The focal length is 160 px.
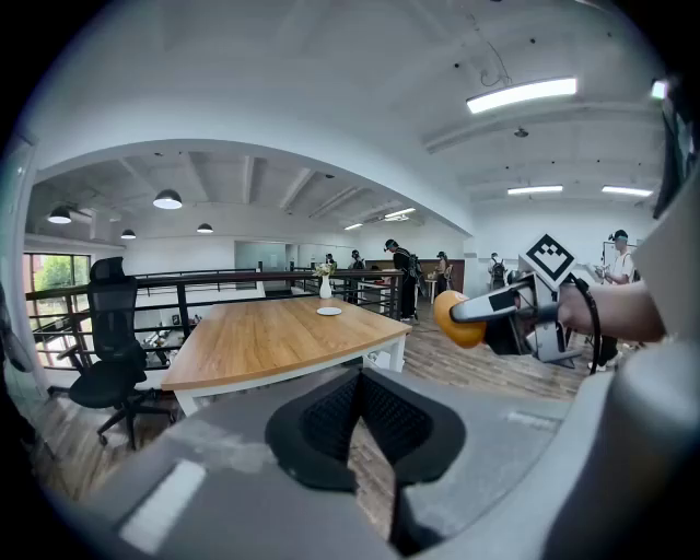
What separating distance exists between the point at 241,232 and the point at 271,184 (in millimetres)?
2068

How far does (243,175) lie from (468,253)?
6.648 meters

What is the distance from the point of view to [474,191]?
358.6 centimetres

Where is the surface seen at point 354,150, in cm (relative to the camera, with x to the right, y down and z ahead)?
(3.2, -162.2, 171.7)

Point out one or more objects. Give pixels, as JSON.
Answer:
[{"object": "black railing", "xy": [219, 282]}]

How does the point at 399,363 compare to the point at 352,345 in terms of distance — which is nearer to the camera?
the point at 352,345

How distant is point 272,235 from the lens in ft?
18.066

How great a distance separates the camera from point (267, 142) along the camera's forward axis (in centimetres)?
116.2

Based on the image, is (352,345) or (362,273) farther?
(362,273)

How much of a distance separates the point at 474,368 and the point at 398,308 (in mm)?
1315

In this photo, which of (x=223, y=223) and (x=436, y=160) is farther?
(x=223, y=223)

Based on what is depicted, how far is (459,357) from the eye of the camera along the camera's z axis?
5.803 feet

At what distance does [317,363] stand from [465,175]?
471.6cm

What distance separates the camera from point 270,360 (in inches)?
18.54

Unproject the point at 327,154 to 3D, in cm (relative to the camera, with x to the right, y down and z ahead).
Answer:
(-26.6, -137.6, 151.5)

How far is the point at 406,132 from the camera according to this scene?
2.210 m

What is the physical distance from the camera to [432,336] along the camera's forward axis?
244.6 cm

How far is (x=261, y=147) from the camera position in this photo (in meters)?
1.165
